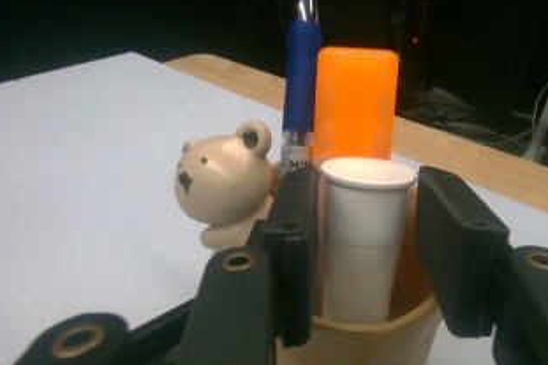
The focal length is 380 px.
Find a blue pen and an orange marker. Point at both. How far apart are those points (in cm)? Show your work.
Blue pen: at (300, 96), depth ~ 12.9 cm
Orange marker: at (358, 103), depth ~ 11.7 cm
Offset across the image ~ 1.9 cm
Depth offset = 12.9 - 11.7 = 1.2 cm
Total distance = sqrt(offset across the image**2 + depth offset**2) = sqrt(1.9**2 + 1.2**2) = 2.2 cm
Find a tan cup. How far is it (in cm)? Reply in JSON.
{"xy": [369, 341], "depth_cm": 8.8}
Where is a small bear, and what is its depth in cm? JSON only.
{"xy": [222, 178], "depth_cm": 9.6}
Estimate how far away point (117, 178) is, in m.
0.26
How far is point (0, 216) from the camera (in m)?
0.22
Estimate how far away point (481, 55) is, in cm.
161.8
